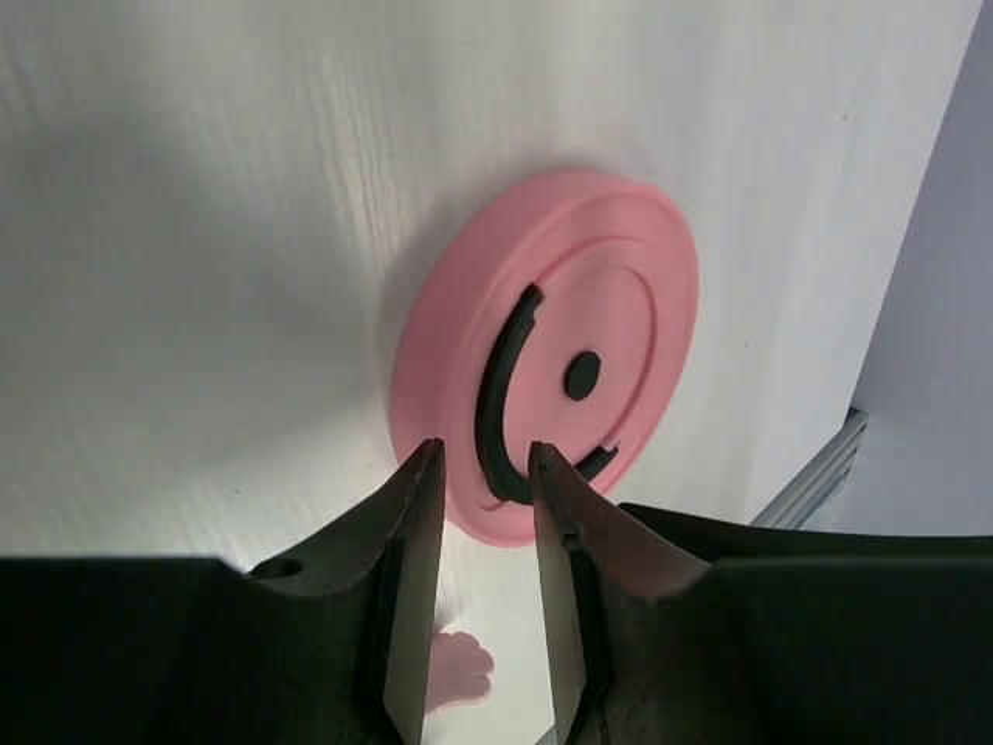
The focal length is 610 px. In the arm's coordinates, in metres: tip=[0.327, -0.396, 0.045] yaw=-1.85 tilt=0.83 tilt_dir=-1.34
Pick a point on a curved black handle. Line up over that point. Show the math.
Curved black handle: pixel (505, 481)
Going straight down, the gripper lands at: (448, 429)
Gap right in the image ≈ 0.019 m
Gap up in the image ≈ -0.027 m
Image right, in the arm's axes = (cos(yaw), sin(yaw)) = (cos(-1.85), sin(-1.85)) = (-0.276, -0.961)
Image up, in the arm's axes = (-sin(yaw), cos(yaw)) = (0.961, -0.276)
Move = gap right × image right + gap up × image up = 0.019 × (-0.276, -0.961) + (-0.027) × (0.961, -0.276) = (-0.031, -0.011) m
New position = tip + move = (0.327, -0.396) + (-0.031, -0.011) = (0.296, -0.407) m
Distance to move = √((-0.031)² + (-0.011)²) = 0.033 m
Already lined up (within 0.02 m)? 0.033 ≥ 0.02, so no
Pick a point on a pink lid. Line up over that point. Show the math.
Pink lid: pixel (550, 329)
Going straight down, the gripper lands at: (448, 429)
Gap right in the image ≈ 0.039 m
Gap up in the image ≈ 0.017 m
Image right, in the arm's axes = (cos(yaw), sin(yaw)) = (cos(-1.85), sin(-1.85)) = (-0.276, -0.961)
Image up, in the arm's axes = (-sin(yaw), cos(yaw)) = (0.961, -0.276)
Move = gap right × image right + gap up × image up = 0.039 × (-0.276, -0.961) + 0.017 × (0.961, -0.276) = (0.006, -0.042) m
New position = tip + move = (0.327, -0.396) + (0.006, -0.042) = (0.333, -0.438) m
Distance to move = √(0.006² + (-0.042)²) = 0.042 m
Already lined up (within 0.02 m)? 0.042 ≥ 0.02, so no
